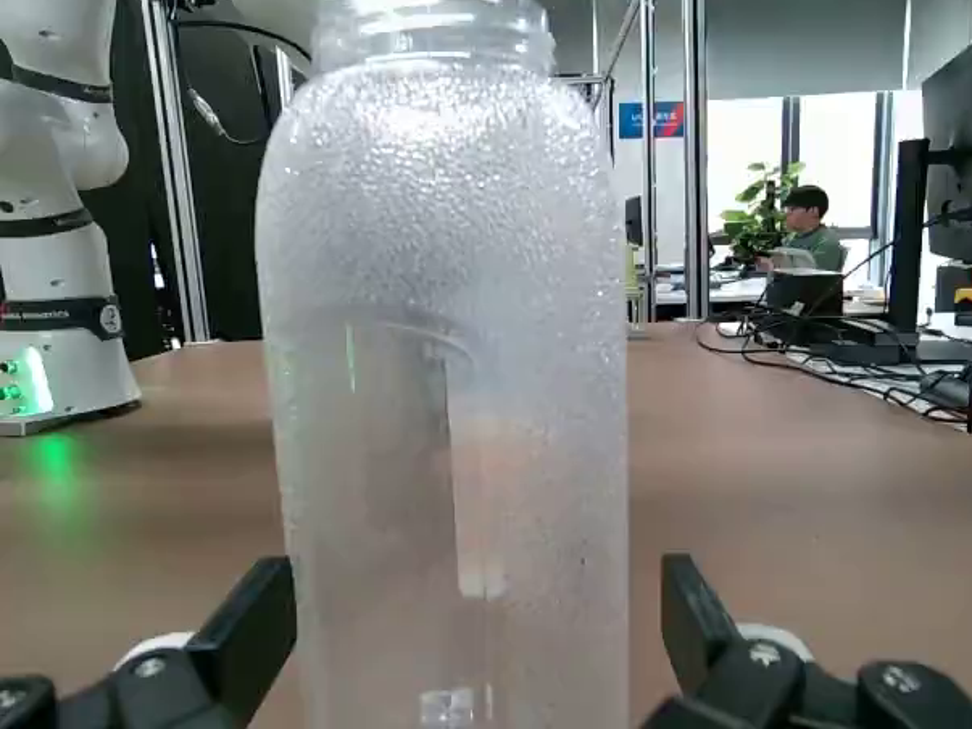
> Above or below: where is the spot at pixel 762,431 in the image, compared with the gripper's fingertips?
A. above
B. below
A
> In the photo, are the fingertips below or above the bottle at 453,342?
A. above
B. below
B
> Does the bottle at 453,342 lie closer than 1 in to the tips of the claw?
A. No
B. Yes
A
